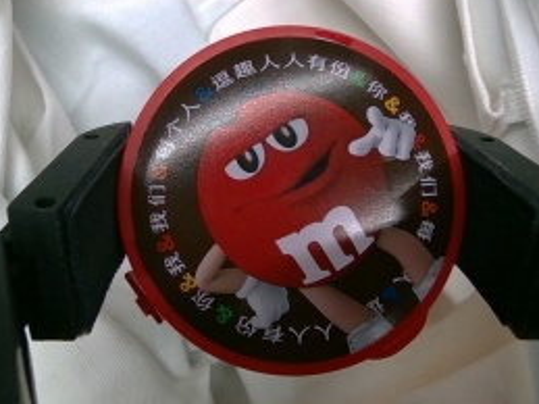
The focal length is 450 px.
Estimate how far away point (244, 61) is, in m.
0.074
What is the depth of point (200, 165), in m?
0.073
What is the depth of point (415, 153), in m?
0.074
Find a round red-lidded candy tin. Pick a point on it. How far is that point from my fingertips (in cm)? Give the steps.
Where the fingertips would meet: pixel (294, 162), depth: about 11.2 cm
Round red-lidded candy tin: pixel (292, 205), depth: about 7.1 cm
Forward = object depth - fingertip depth = 7.1 - 11.2 = -4.1 cm
Right of the fingertips: about -0.4 cm
Down from the fingertips: about 0.6 cm
Total distance = sqrt(forward^2 + right^2 + down^2) = sqrt((-4.1)^2 + (-0.4)^2 + 0.6^2) = 4.2 cm
